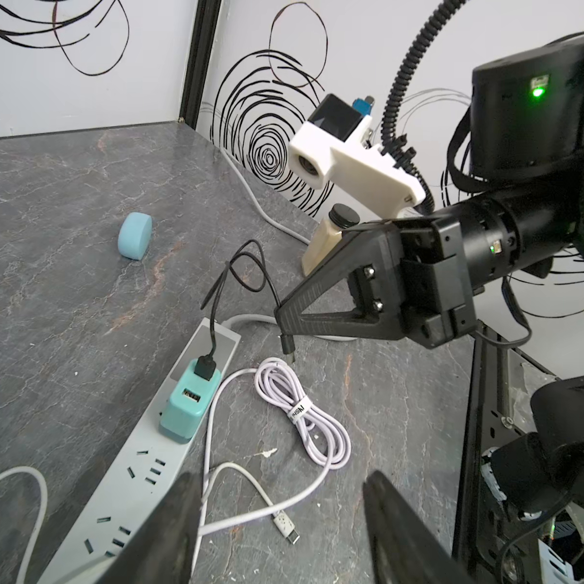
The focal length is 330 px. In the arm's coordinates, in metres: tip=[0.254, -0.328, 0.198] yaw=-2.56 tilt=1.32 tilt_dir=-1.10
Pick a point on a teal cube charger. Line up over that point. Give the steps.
Teal cube charger: pixel (185, 405)
Where the gripper would land: below the picture
Error right in the picture ≈ -0.022 m
Error up in the picture ≈ 0.081 m
Picture right, in the arm's axes = (cos(yaw), sin(yaw)) = (cos(-2.56), sin(-2.56)) = (-0.836, -0.549)
Picture up, in the arm's axes = (-sin(yaw), cos(yaw)) = (0.549, -0.836)
Move = error right * picture right + error up * picture up = -0.022 * (-0.836, -0.549) + 0.081 * (0.549, -0.836) = (0.063, -0.056) m
New position = tip + move = (0.254, -0.328) + (0.063, -0.056) = (0.317, -0.384) m
Length of the move = sqrt(0.063^2 + (-0.056)^2) = 0.084 m
Lined up already (within 0.02 m)? 0.084 >= 0.02, so no
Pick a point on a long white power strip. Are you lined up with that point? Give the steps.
Long white power strip: pixel (139, 465)
Where the gripper would land: below the picture
Error right in the picture ≈ -0.041 m
Error up in the picture ≈ 0.057 m
Picture right, in the arm's axes = (cos(yaw), sin(yaw)) = (cos(-2.56), sin(-2.56)) = (-0.836, -0.549)
Picture up, in the arm's axes = (-sin(yaw), cos(yaw)) = (0.549, -0.836)
Move = error right * picture right + error up * picture up = -0.041 * (-0.836, -0.549) + 0.057 * (0.549, -0.836) = (0.066, -0.025) m
New position = tip + move = (0.254, -0.328) + (0.066, -0.025) = (0.320, -0.353) m
Length of the move = sqrt(0.066^2 + (-0.025)^2) = 0.071 m
Lined up (within 0.02 m)? 0.071 >= 0.02, so no
